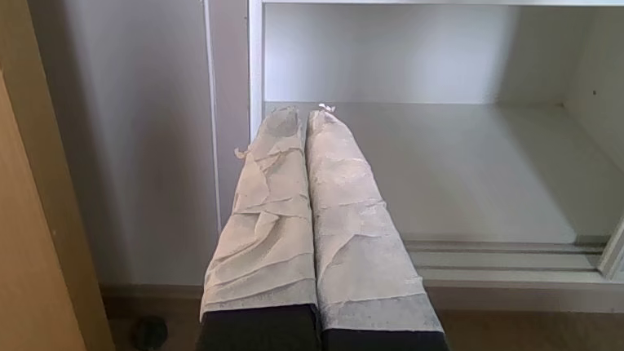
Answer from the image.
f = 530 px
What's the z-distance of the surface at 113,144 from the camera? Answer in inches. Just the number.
26.9
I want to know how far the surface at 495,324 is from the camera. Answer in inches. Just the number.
37.6
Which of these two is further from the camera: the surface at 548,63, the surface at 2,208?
surface at 548,63
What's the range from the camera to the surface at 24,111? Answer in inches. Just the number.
11.1
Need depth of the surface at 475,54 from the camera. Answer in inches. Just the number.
50.9
